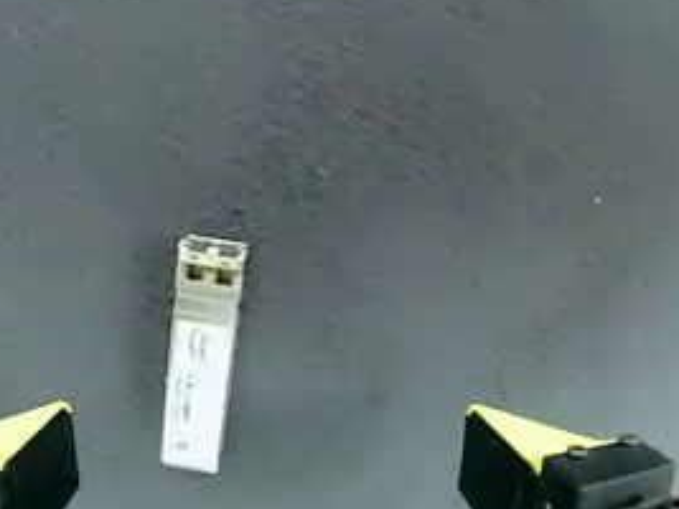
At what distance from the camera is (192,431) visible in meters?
0.12

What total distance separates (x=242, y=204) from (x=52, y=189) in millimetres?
46

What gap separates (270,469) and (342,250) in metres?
0.06

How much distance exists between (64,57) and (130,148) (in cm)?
2.8

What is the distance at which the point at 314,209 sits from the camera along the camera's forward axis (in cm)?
11.9

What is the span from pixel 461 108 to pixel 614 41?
5.0 centimetres

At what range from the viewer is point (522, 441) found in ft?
0.30

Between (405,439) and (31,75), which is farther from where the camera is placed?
(405,439)

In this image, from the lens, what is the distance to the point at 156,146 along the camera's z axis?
0.11 metres

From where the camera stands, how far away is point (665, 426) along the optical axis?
14.1cm

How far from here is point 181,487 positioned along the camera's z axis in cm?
12.7

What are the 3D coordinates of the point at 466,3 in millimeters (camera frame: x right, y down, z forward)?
(32, -58, 115)

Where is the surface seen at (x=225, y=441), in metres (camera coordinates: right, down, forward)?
(-0.027, 0.047, 0.126)

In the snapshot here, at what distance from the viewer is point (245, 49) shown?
112mm

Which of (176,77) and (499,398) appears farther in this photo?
(499,398)

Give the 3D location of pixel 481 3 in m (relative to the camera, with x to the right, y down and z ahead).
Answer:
(0.036, -0.059, 0.115)

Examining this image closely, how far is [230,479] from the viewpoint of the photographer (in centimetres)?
12.8

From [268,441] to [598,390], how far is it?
9.1cm

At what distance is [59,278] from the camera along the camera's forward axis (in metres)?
0.12

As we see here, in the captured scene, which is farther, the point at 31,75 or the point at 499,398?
the point at 499,398

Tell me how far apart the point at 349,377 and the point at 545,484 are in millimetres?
58
